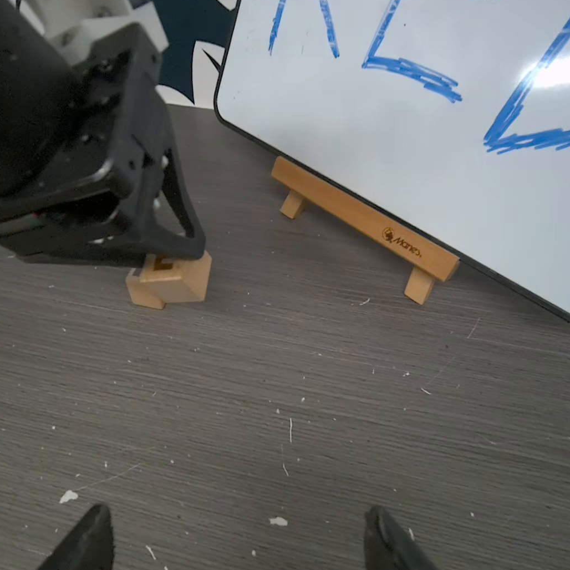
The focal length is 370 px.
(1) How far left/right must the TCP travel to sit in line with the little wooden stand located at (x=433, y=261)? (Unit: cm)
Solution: right: 14.2 cm
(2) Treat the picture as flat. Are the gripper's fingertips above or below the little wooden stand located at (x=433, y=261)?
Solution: below
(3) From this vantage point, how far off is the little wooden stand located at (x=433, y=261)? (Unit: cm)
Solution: 29.5 cm
